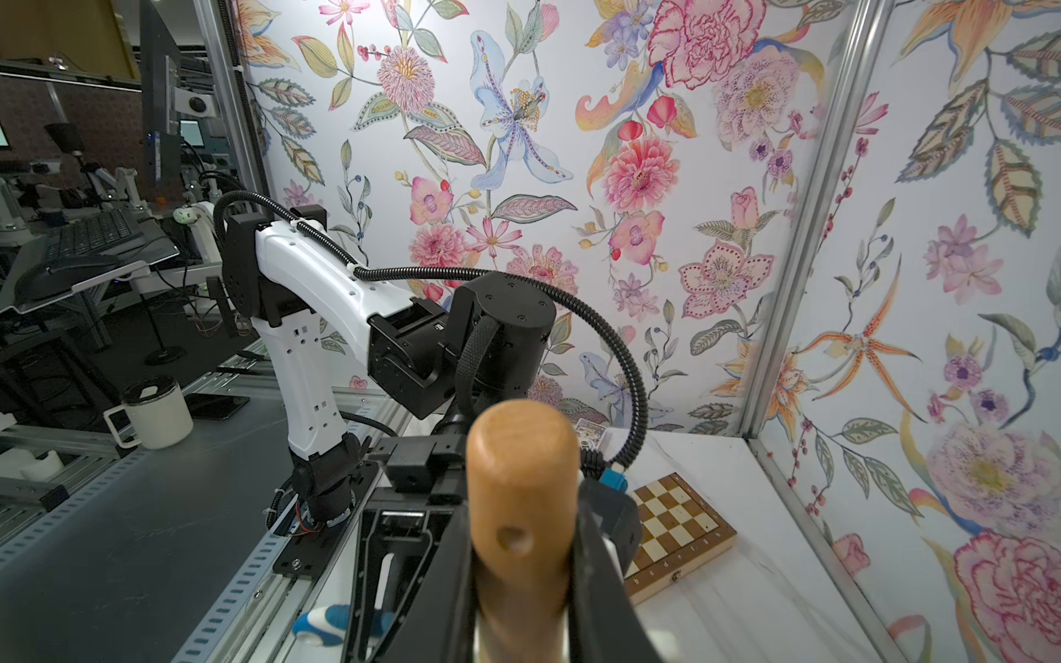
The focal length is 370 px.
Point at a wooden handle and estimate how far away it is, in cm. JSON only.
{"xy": [521, 436], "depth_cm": 7.2}
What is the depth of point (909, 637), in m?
0.458
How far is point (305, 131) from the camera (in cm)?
67.9
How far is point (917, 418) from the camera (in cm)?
47.0
